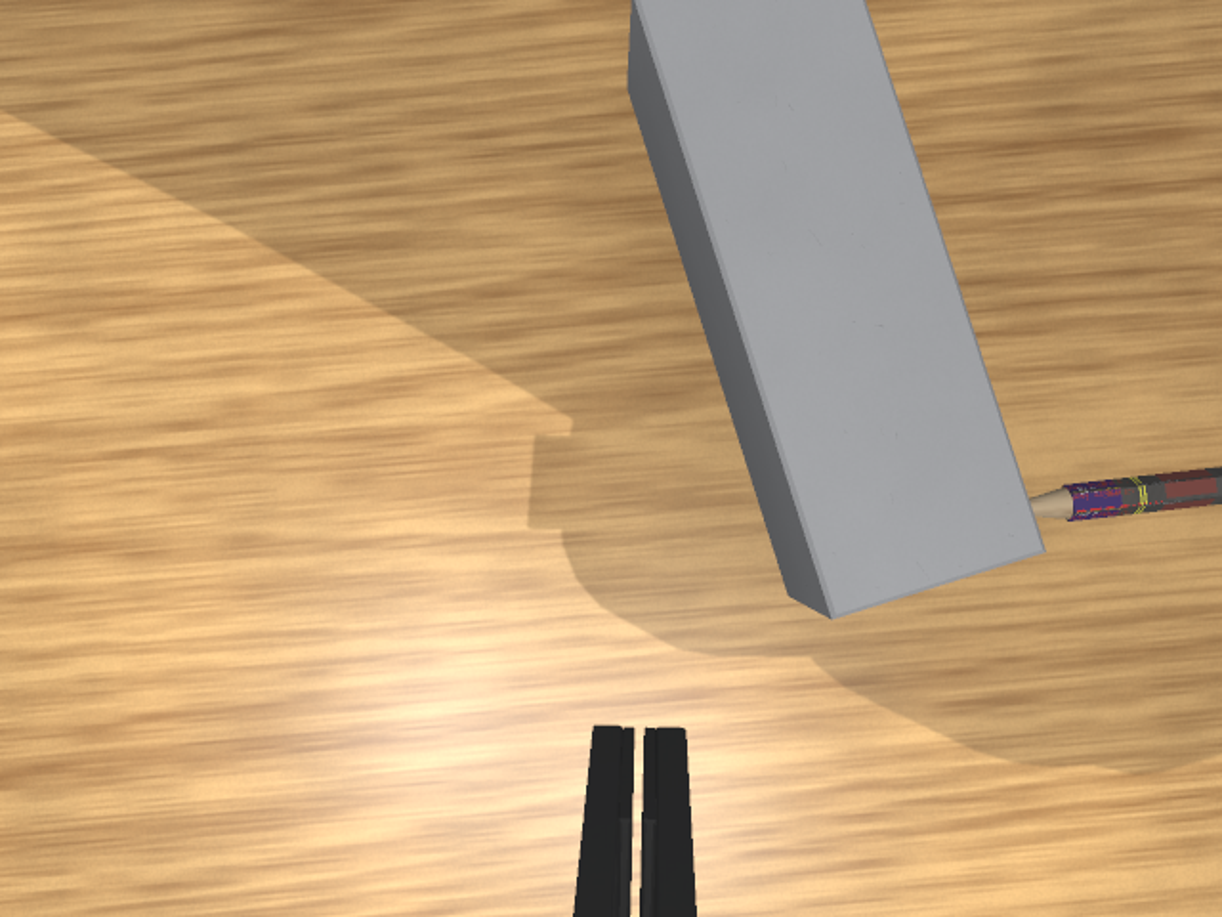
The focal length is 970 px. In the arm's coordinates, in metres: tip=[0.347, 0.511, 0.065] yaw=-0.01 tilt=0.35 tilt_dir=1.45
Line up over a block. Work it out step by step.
Block: pixel (827, 298)
Spot straight below the gripper: (619, 634)
Error right in the picture ~ 0.039 m
Error up in the picture ~ 0.074 m
Picture right, in the arm's axes = (cos(yaw), sin(yaw)) = (cos(-0.01), sin(-0.01)) = (1.000, -0.010)
Picture up, in the arm's axes = (-sin(yaw), cos(yaw)) = (0.010, 1.000)
Move = error right * picture right + error up * picture up = 0.039 * (1.000, -0.010) + 0.074 * (0.010, 1.000) = (0.040, 0.074) m
Goal = tip + move = (0.347, 0.511) + (0.040, 0.074) = (0.387, 0.585) m
Distance to move = sqrt(0.040**2 + 0.074**2) = 0.084 m
Lined up already (within 0.02 m)? 0.084 >= 0.02, so no
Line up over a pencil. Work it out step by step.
Pencil: pixel (1131, 495)
Spot straight below the gripper: (619, 634)
Error right in the picture ~ 0.123 m
Error up in the picture ~ 0.037 m
Picture right, in the arm's axes = (cos(yaw), sin(yaw)) = (cos(-0.01), sin(-0.01)) = (1.000, -0.010)
Picture up, in the arm's axes = (-sin(yaw), cos(yaw)) = (0.010, 1.000)
Move = error right * picture right + error up * picture up = 0.123 * (1.000, -0.010) + 0.037 * (0.010, 1.000) = (0.123, 0.036) m
Goal = tip + move = (0.347, 0.511) + (0.123, 0.036) = (0.470, 0.547) m
Distance to move = sqrt(0.123**2 + 0.036**2) = 0.128 m
Lined up already (within 0.02 m)? 0.128 >= 0.02, so no
